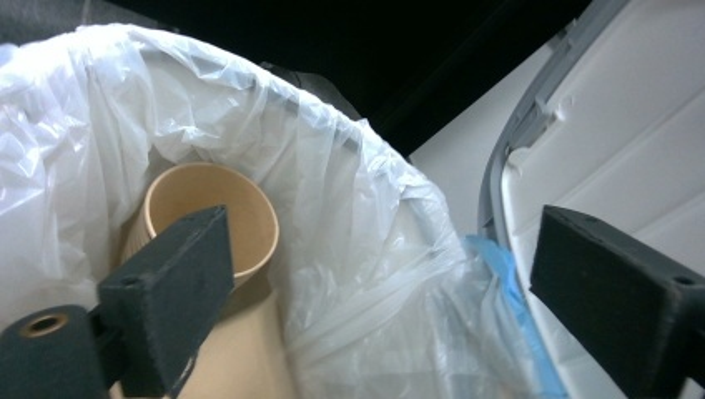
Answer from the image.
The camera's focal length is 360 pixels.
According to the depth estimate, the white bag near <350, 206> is 0.220 m from the camera.
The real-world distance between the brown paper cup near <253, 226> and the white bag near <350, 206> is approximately 0.065 m.
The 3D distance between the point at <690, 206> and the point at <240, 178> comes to 0.213 m.
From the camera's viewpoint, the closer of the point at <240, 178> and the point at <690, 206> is the point at <690, 206>.
